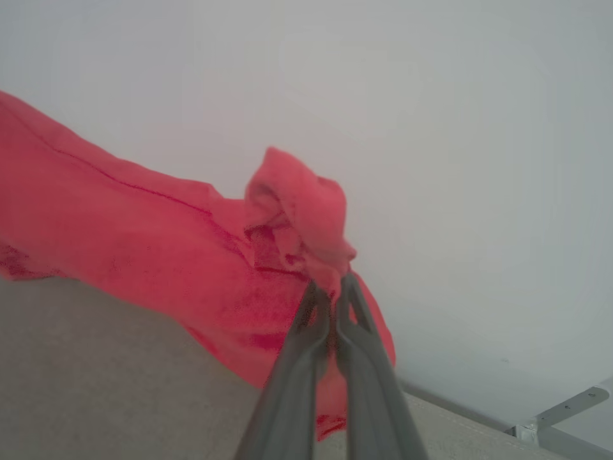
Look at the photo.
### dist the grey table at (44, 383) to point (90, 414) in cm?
~5 centimeters

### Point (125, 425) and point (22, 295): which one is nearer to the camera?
Point (125, 425)

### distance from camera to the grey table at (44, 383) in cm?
~26 centimeters

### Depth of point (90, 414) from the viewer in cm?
~24 centimeters

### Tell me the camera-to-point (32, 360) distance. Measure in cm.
~27 centimeters

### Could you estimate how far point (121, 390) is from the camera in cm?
~26 centimeters

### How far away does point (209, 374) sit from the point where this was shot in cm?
~28 centimeters

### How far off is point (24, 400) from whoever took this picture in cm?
~24 centimeters

